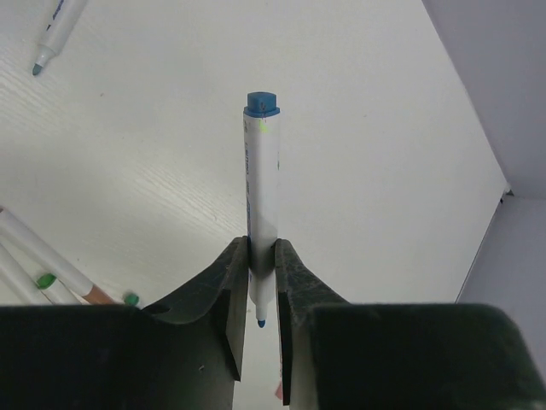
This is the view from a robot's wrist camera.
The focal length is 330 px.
[request] Is the surface at <323, 138> more than 28 centimeters from where the picture was taken?
[reply] yes
[request] At which pixel can you see the white table, and how far away, in cm?
[reply] <385, 170>, 47.2 centimeters
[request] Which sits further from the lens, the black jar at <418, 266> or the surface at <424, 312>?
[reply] can't see any black jar
[request] Locate a long white plastic pen barrel with one point.
[reply] <262, 170>
[request] Quick one: the surface at <305, 93> or the surface at <437, 113>, which is farther out from the camera?
[reply] surface at <437, 113>
